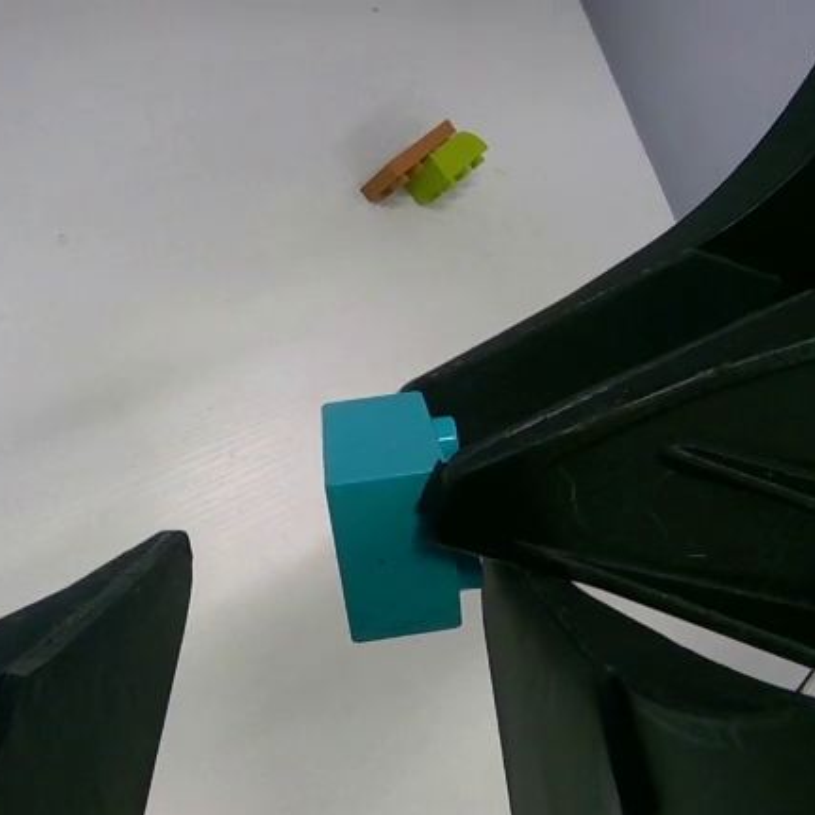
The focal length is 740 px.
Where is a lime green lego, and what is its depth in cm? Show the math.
Location: (461, 155)
Opposite edges: (413, 195), (479, 138)
Apparent span = √((479 - 413)² + (195 - 138)²) = 87 px
Real span ≈ 5.3 cm
Distance = focal length × real span / apparent span = 740 × 5.3 / 87 = 45.1 cm
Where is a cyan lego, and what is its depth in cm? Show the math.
Location: (400, 583)
Opposite edges: (380, 397), (419, 633)
Apparent span = √((419 - 380)² + (633 - 397)²) = 239 px
Real span ≈ 4.1 cm
Distance = focal length × real span / apparent span = 740 × 4.1 / 239 = 12.7 cm
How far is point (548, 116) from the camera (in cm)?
54.3
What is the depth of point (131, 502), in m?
0.34
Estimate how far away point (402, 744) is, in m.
0.38
